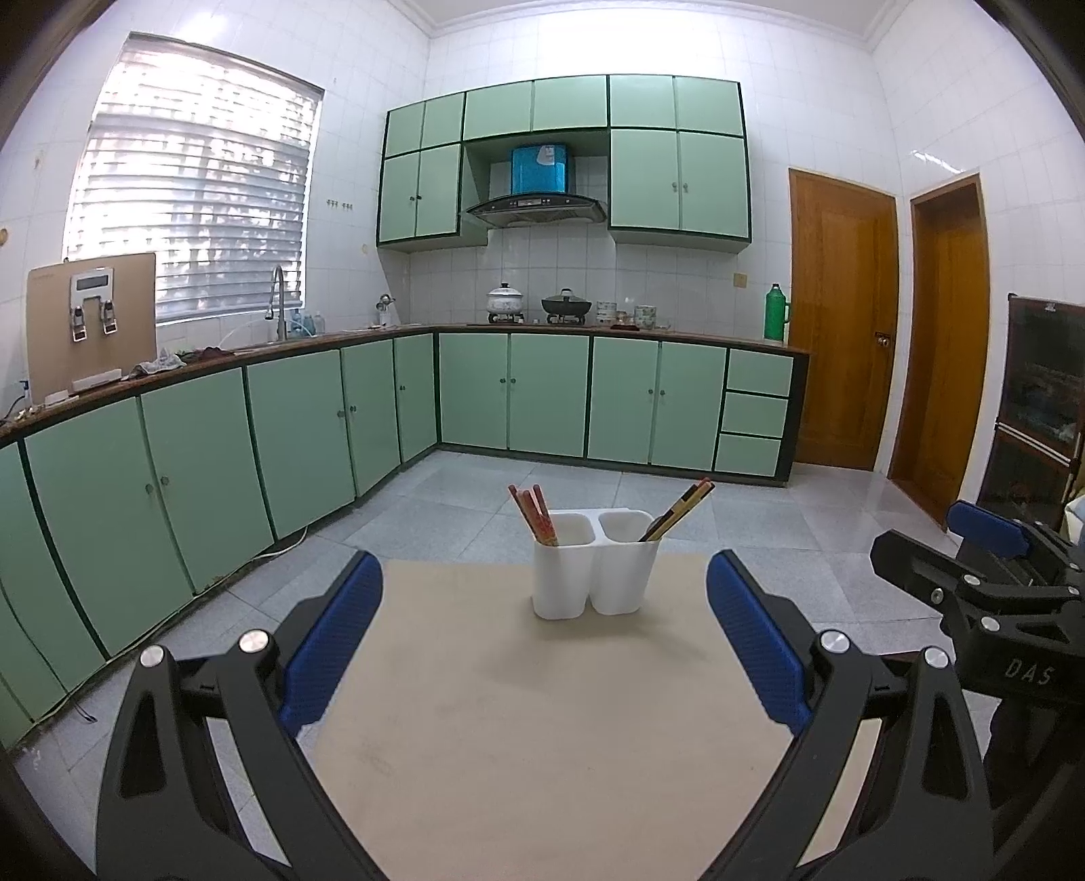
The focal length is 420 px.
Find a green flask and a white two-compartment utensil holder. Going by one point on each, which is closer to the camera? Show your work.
Green flask: pixel (778, 310), depth ≈ 201.2 cm
White two-compartment utensil holder: pixel (601, 561), depth ≈ 46.7 cm
Comparison: 46.7 < 201.2
Answer: white two-compartment utensil holder
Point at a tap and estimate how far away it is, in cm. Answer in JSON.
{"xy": [277, 273], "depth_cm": 158.4}
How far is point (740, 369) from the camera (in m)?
2.004
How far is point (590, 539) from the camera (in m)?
0.480
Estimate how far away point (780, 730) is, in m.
0.298
